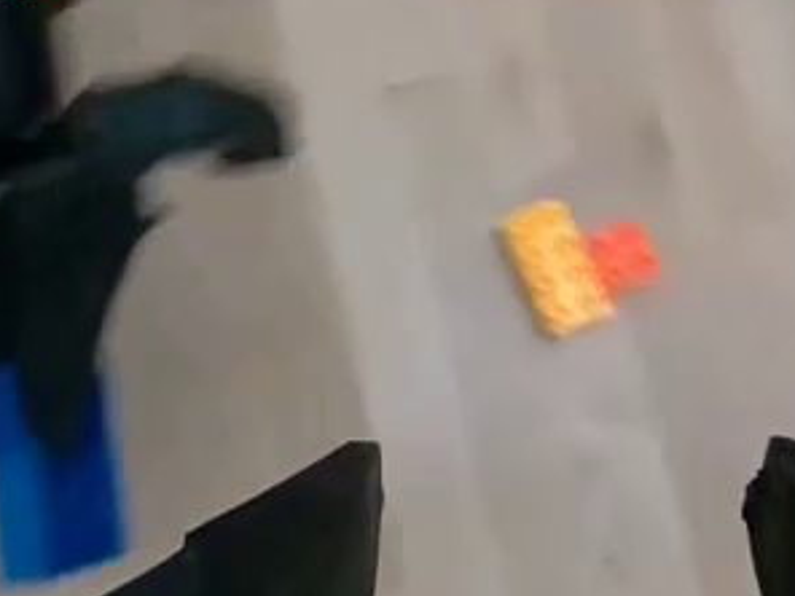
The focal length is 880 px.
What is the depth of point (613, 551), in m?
0.43
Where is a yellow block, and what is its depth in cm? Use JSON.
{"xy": [554, 269], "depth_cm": 43.1}
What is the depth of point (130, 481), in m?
0.42
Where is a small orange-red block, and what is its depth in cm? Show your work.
Position in the image: (624, 253)
Edges: (613, 227), (637, 287)
Apparent span = √((637 - 613)² + (287 - 227)²) = 65 px
Real span ≈ 3.2 cm
Distance from the camera = focal length × real span / apparent span = 880 × 3.2 / 65 = 43.3 cm
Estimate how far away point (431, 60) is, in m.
0.46
